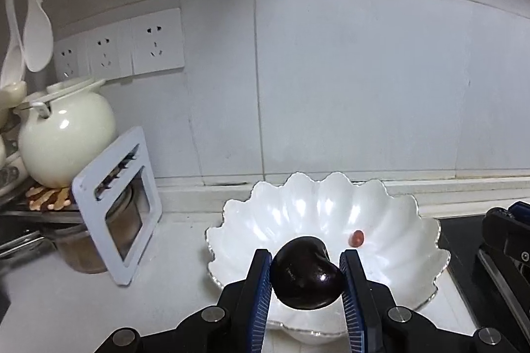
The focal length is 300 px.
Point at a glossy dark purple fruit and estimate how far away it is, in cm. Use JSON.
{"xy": [307, 282], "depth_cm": 10.4}
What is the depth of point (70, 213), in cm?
27.8
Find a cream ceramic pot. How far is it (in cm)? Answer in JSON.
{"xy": [67, 125], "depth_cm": 28.1}
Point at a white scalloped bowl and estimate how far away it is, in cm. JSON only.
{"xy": [400, 254], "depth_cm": 38.3}
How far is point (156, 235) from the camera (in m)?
0.443
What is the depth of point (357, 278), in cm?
9.6
